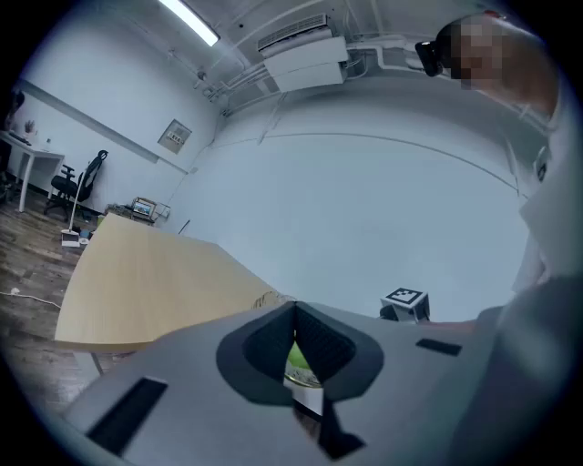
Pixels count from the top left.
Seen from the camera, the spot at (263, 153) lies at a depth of 56.1 in.
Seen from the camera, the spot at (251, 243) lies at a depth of 45.0 in.
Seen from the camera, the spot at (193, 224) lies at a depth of 68.5 in.
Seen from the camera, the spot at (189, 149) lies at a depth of 86.4 in.
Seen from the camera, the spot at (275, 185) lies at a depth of 47.2 in.
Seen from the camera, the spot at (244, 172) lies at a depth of 58.4 in.
